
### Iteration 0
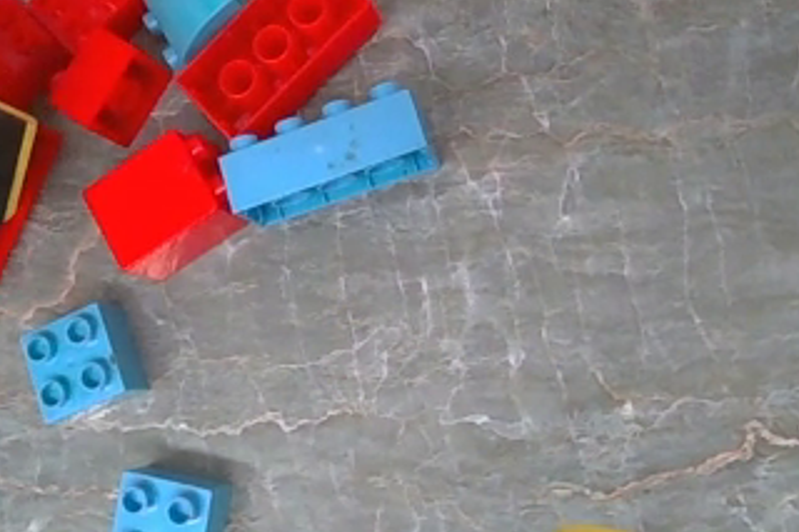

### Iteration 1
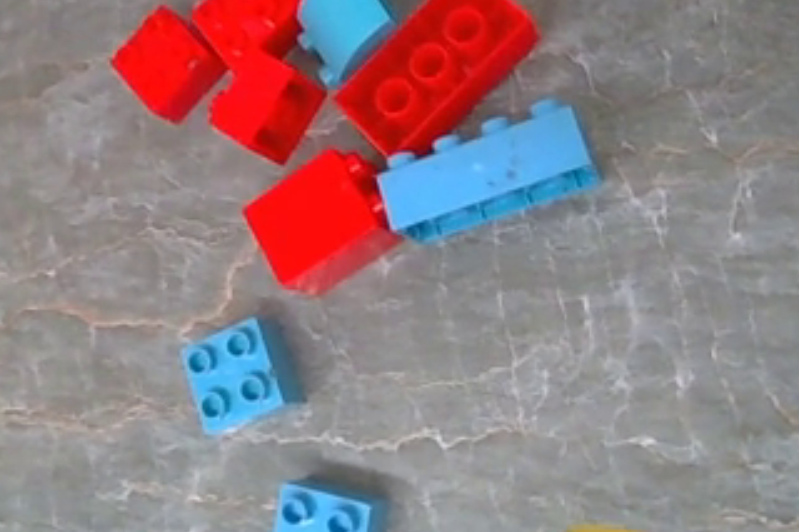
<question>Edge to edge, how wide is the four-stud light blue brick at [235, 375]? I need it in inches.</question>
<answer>1.4 inches</answer>
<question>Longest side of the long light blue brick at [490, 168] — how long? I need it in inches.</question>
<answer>2.5 inches</answer>
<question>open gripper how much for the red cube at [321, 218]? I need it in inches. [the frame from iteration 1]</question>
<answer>1.7 inches</answer>
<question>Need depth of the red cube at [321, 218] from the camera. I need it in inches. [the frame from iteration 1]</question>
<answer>12.5 inches</answer>
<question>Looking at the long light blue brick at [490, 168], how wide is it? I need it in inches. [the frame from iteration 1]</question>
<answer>1.0 inches</answer>
